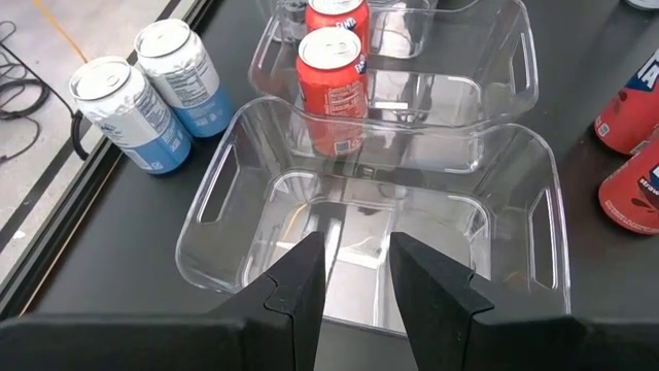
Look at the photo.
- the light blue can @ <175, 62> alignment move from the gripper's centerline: Left 6.3 inches, up 2.4 inches.
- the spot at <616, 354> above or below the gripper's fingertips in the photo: Below.
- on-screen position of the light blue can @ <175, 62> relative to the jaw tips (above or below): Above.
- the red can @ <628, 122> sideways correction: Right 11.1 inches.
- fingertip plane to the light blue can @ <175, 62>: 9.5 inches.
